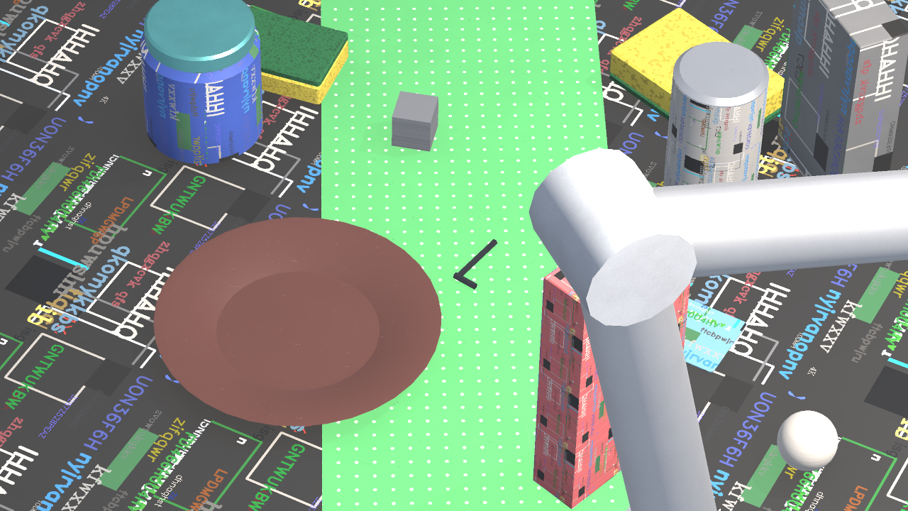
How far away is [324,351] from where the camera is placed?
2.22m

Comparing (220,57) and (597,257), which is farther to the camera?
(220,57)

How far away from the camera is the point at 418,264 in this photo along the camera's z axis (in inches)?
89.27

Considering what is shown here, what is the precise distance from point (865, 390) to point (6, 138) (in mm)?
646

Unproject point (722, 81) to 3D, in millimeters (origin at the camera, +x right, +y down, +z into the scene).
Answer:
(184, -119, 2247)

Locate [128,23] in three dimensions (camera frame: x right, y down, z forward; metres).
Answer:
(-0.244, -0.174, 2.462)

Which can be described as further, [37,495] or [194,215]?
[194,215]

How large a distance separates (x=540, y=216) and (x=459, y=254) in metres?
0.56

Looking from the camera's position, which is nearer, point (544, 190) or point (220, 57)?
point (544, 190)

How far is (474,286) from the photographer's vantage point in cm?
227.0

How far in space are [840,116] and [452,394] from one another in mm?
335

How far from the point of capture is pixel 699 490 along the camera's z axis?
1.89 metres

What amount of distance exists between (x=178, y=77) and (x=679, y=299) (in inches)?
16.63

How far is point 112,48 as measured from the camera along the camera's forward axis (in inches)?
96.14

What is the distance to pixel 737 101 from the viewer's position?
223.6 cm

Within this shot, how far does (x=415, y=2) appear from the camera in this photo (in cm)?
248.3

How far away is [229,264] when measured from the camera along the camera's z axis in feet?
7.45
